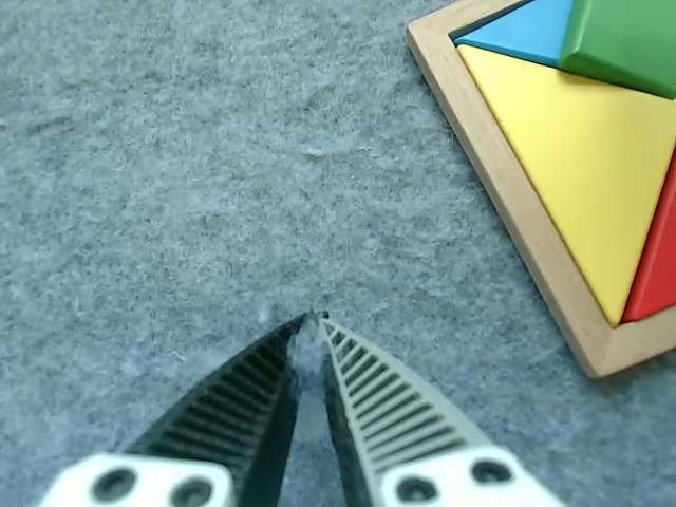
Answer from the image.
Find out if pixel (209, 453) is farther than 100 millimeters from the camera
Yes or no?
No
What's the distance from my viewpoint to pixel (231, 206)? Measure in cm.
Roughly 16.4 centimeters.
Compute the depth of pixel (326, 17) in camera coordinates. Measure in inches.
About 6.9 inches.
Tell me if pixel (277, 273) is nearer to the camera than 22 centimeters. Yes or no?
Yes
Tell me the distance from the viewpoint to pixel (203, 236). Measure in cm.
Roughly 16.3 centimeters.
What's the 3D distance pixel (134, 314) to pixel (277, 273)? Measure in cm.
My estimate is 5.0 centimeters.
